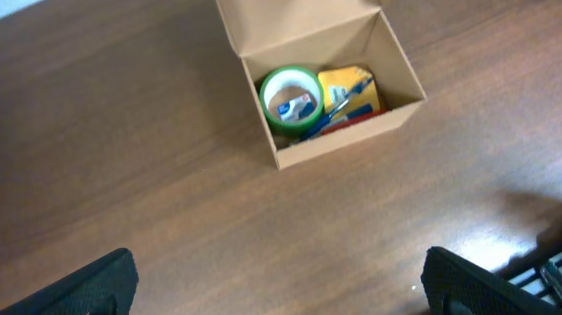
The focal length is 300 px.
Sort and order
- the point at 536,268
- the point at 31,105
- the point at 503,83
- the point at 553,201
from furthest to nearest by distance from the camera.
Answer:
the point at 31,105 > the point at 503,83 > the point at 553,201 > the point at 536,268

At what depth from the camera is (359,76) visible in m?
0.442

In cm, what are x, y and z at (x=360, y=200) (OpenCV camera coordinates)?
(11.3, 6.1, 41.8)

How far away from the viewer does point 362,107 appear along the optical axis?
0.426m

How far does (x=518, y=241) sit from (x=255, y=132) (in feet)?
1.302

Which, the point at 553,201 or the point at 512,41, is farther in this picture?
the point at 512,41

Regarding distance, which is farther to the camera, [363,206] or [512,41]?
[512,41]

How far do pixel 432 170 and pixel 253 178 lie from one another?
26.0 cm

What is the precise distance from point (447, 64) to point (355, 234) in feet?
0.991

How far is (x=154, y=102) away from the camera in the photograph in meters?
0.474

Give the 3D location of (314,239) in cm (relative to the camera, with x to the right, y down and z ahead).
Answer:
(4.6, 11.4, 41.0)

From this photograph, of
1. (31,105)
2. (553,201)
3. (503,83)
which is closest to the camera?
(553,201)

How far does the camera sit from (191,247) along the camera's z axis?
41.8 centimetres

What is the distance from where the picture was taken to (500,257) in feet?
1.280

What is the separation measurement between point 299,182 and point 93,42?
16.89 inches

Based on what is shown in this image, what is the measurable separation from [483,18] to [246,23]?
0.389 m

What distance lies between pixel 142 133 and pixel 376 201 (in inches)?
14.50

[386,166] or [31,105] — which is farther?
[31,105]

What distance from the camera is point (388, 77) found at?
406mm

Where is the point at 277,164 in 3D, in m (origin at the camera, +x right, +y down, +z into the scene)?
(-0.004, 0.010, 0.397)

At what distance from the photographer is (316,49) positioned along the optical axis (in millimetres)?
410

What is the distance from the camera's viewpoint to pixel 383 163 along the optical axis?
1.404 feet

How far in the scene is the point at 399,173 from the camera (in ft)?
1.389
